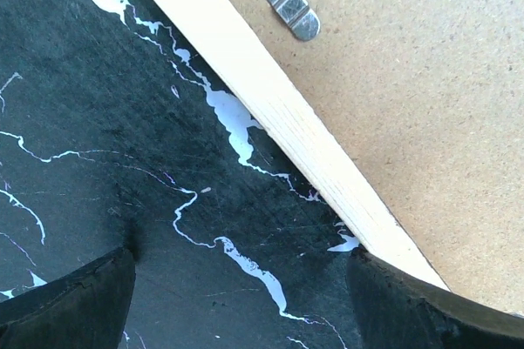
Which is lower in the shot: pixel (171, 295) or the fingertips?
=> pixel (171, 295)
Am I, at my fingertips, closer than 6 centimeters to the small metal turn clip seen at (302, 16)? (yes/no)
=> no
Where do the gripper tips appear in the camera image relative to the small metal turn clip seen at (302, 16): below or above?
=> below
